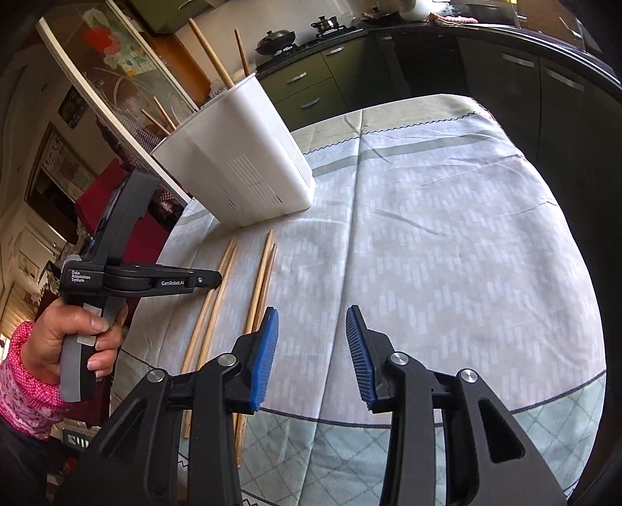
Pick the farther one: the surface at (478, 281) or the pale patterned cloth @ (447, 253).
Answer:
The pale patterned cloth @ (447, 253)
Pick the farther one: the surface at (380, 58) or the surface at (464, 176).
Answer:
The surface at (380, 58)
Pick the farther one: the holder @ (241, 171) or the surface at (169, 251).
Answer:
The surface at (169, 251)
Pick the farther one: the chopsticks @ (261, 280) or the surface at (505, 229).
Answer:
The chopsticks @ (261, 280)
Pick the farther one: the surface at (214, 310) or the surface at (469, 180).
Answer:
The surface at (214, 310)
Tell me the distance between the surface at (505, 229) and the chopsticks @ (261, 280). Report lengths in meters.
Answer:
0.237 m
